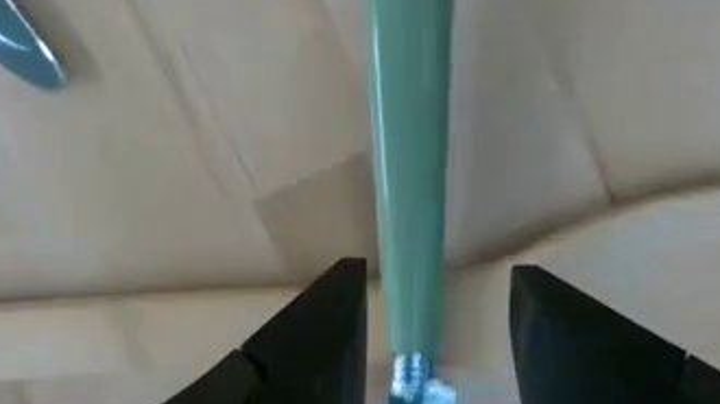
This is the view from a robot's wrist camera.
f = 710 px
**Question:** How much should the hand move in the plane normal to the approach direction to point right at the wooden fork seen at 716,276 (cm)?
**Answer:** It's 7.5cm to the right and 2.6cm down in the gripper's frame.

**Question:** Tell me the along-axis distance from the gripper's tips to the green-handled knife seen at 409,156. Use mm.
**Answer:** It's 57mm.

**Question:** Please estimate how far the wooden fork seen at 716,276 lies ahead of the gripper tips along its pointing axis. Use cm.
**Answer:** About 6.0cm.

